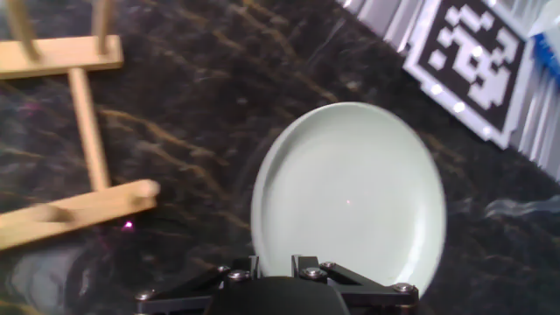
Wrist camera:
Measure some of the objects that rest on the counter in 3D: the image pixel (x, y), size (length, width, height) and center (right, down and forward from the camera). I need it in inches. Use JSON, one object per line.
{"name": "white plate", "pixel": [352, 185], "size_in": [7.2, 6.0, 1.3], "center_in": [2.6, 1.3, 14.1]}

